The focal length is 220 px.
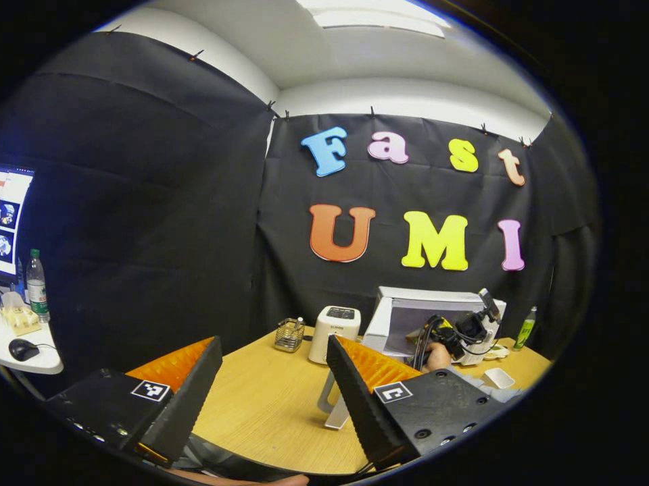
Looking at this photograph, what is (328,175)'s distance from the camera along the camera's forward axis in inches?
44.43

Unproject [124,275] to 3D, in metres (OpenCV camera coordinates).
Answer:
(-0.671, 0.129, 0.492)

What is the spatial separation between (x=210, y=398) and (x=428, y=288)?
97.4 cm

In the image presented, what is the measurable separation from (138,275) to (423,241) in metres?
1.23

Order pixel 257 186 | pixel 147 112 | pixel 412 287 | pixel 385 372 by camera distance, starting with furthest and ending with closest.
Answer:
pixel 257 186 > pixel 412 287 > pixel 147 112 > pixel 385 372

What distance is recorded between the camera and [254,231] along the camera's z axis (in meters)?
1.06

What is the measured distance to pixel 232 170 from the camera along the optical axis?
916mm

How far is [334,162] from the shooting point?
113.6 centimetres

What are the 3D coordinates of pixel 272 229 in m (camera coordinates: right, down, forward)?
(-0.263, -0.080, 1.067)

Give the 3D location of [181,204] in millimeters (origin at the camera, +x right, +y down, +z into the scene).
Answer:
(-548, -179, 696)

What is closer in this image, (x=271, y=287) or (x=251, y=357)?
(x=251, y=357)

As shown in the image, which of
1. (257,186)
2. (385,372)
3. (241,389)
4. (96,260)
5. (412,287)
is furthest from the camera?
(257,186)

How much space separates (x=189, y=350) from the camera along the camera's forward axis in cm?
9.6

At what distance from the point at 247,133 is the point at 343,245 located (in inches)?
33.18

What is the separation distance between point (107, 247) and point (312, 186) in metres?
1.00

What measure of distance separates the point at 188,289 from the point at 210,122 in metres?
0.87

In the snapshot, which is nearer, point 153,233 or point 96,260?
point 96,260

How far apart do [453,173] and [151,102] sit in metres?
1.50

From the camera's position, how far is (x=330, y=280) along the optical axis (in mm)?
1017

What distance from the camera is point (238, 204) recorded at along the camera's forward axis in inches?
37.89

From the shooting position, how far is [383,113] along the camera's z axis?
3.811 feet

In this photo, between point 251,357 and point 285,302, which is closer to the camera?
point 251,357

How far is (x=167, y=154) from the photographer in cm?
60.1
